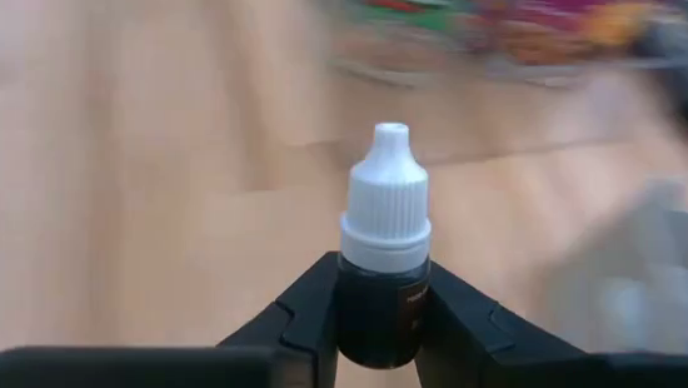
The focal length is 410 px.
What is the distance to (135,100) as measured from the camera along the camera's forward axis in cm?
23.9

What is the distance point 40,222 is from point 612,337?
0.864 ft

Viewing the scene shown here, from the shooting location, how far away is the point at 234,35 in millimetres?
276

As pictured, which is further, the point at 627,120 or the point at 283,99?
the point at 627,120

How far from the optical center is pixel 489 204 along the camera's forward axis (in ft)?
0.778

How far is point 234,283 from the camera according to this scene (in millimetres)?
196

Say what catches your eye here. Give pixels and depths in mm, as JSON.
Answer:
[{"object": "dark white-capped bottle", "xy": [384, 252], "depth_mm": 78}]

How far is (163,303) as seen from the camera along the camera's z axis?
187 mm

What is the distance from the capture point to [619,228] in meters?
0.166

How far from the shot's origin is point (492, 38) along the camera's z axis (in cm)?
27.4

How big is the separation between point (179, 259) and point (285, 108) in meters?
0.110

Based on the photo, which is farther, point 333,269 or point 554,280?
point 554,280

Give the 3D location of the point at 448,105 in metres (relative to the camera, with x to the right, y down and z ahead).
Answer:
(0.069, -0.058, 0.270)

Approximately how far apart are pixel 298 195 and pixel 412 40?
112 mm

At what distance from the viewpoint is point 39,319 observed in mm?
177

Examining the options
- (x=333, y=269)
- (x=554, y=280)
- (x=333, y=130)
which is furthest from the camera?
(x=333, y=130)

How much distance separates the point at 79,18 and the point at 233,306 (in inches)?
8.68

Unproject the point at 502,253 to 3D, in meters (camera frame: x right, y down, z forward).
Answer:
(0.087, 0.033, 0.223)
